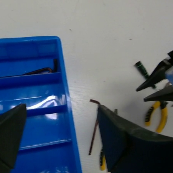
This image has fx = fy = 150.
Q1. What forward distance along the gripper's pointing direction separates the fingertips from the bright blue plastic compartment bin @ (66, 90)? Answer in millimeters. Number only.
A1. 135

